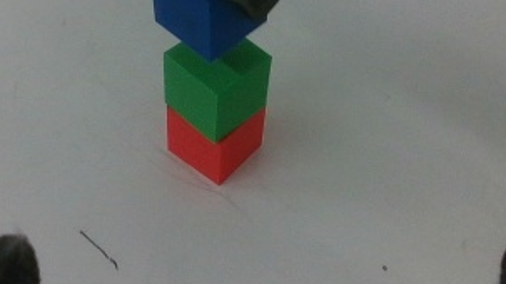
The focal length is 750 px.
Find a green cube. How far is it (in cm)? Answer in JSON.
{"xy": [216, 91], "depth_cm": 47.0}
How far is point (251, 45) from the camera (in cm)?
49.5
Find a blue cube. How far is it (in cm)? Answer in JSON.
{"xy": [196, 15], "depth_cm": 43.0}
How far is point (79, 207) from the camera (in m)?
0.527
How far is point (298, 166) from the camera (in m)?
0.559
